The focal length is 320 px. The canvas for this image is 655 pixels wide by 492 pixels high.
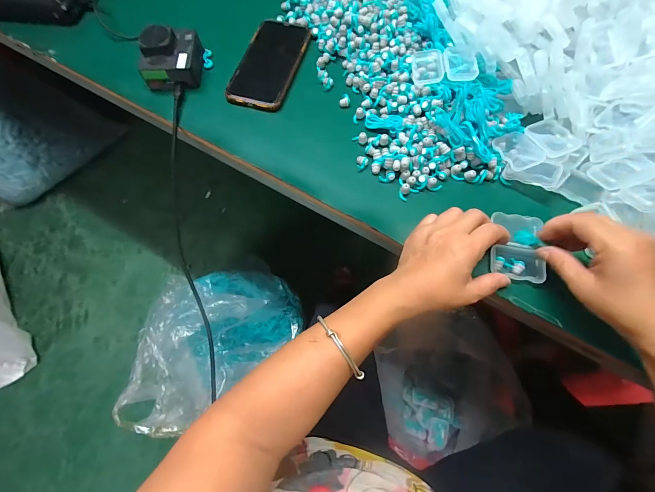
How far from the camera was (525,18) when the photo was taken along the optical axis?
396 millimetres

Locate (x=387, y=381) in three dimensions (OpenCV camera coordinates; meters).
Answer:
(0.123, 0.278, 0.645)

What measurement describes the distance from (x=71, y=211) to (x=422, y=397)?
1318 mm

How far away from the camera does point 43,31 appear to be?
1.589 feet

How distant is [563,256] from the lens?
0.962 ft

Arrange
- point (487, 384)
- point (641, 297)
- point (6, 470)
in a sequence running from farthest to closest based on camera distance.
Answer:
point (6, 470)
point (487, 384)
point (641, 297)

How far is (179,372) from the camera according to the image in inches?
25.78

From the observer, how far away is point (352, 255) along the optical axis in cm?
104.2

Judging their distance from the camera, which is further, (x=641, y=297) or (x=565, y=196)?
(x=565, y=196)

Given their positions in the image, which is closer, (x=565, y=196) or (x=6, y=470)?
(x=565, y=196)

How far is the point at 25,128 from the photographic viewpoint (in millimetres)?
1016

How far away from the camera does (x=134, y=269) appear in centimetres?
106.4

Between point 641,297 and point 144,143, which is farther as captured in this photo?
point 144,143

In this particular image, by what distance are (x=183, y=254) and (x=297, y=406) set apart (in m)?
0.979

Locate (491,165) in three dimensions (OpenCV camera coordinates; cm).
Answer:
(19.5, -9.6, 37.9)

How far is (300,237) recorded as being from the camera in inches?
42.37

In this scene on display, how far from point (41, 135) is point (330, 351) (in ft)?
4.305

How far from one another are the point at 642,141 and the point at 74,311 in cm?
137.0

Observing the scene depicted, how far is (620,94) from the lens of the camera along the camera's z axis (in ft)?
1.207

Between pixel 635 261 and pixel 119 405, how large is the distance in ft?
2.557

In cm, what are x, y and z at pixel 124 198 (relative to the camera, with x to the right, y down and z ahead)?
(-76.4, -17.7, 118.9)

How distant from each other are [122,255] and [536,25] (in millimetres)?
1240

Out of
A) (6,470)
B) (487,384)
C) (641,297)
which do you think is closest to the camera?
(641,297)
